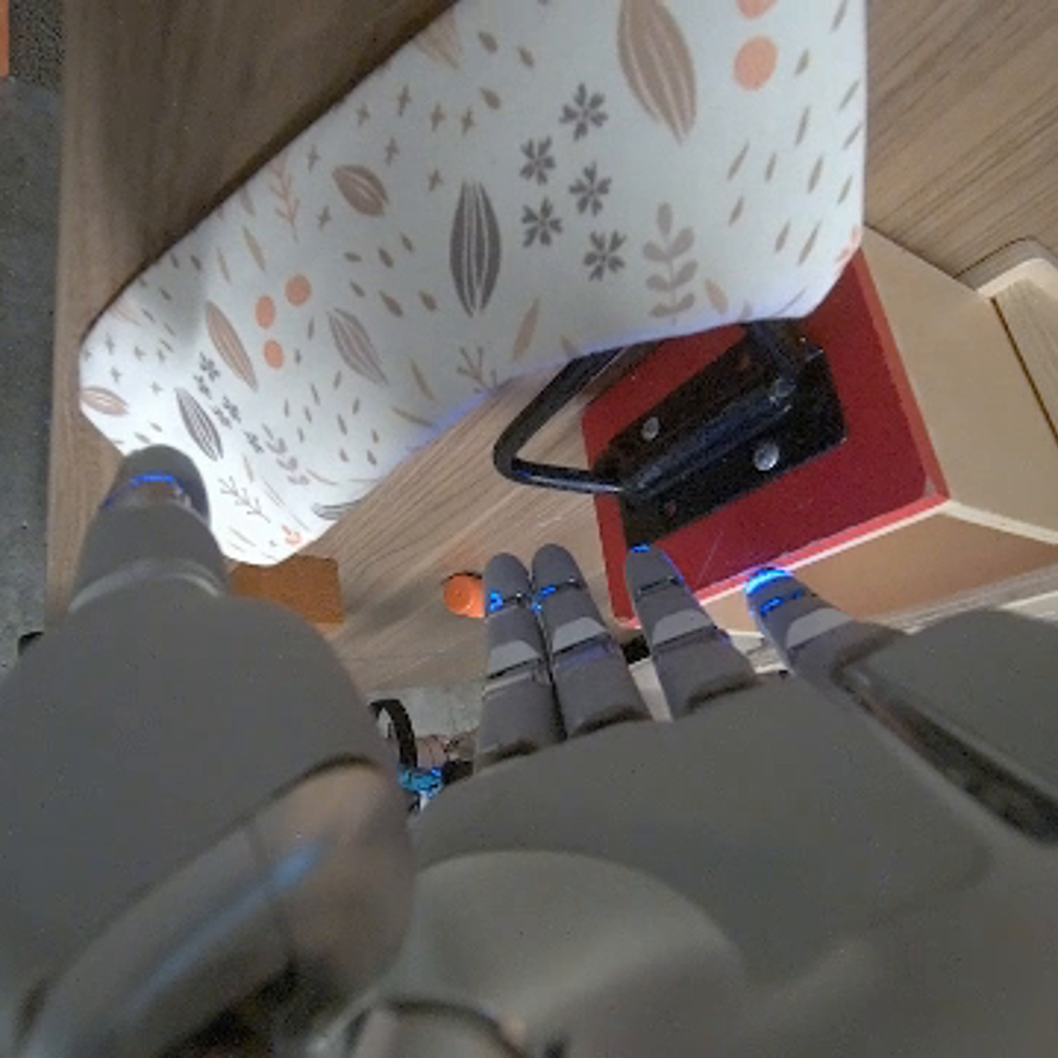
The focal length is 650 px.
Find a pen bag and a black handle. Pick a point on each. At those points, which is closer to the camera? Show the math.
Pen bag: at (504, 239), depth ≈ 11.6 cm
Black handle: at (709, 442), depth ≈ 20.9 cm
Depths: 11.6 < 20.9
Closer: pen bag
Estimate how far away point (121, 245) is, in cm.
15.7
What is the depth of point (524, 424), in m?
0.21
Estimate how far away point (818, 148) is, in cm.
10.8
